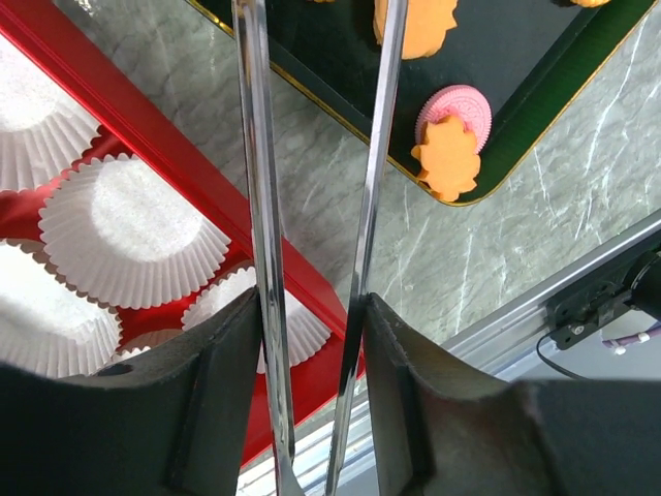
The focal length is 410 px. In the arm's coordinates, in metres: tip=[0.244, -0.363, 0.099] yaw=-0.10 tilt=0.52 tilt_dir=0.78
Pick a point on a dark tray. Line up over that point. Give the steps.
Dark tray: pixel (529, 54)
Spot straight below the gripper: (266, 214)
Offset right in the picture ≈ 0.149 m
Offset up in the picture ≈ 0.079 m
Picture right, in the arm's axes = (cos(yaw), sin(yaw)) = (cos(-0.10), sin(-0.10)) = (0.995, -0.100)
Picture up, in the arm's axes = (-sin(yaw), cos(yaw)) = (0.100, 0.995)
Move = offset right × picture right + offset up × picture up = 0.149 × (0.995, -0.100) + 0.079 × (0.100, 0.995) = (0.156, 0.064) m
Target = tip + move = (0.244, -0.363) + (0.156, 0.064) = (0.400, -0.299) m
Distance to move = √(0.156² + 0.064²) = 0.169 m
Lined up already (within 0.02 m)? 0.169 ≥ 0.02, so no
